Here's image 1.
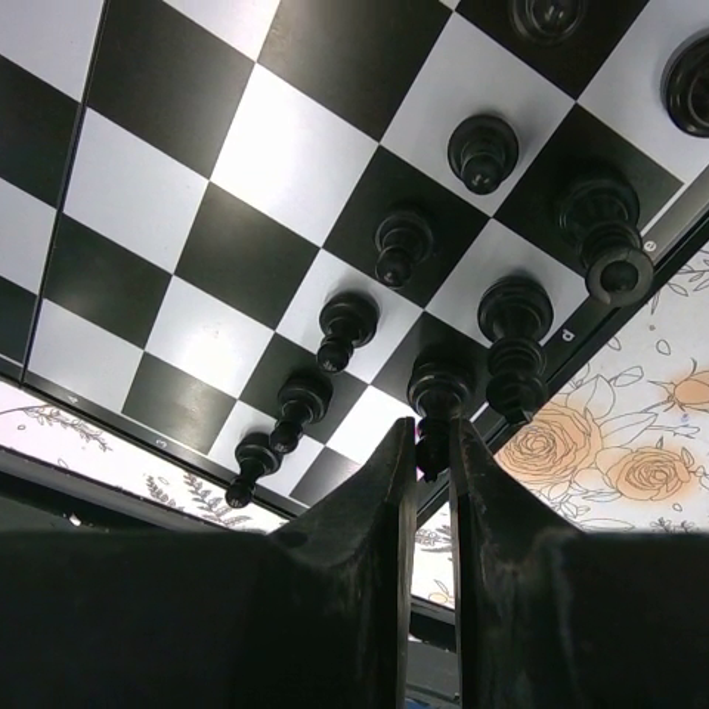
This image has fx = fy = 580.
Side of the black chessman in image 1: right.
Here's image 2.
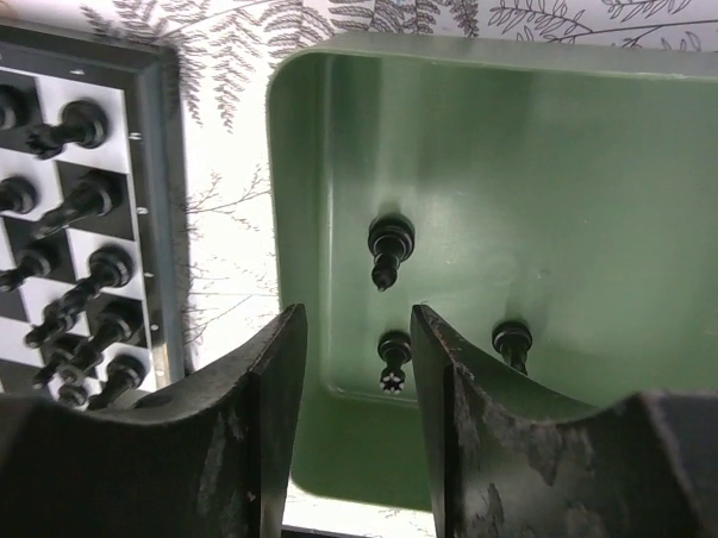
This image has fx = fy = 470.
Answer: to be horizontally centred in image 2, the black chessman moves right.
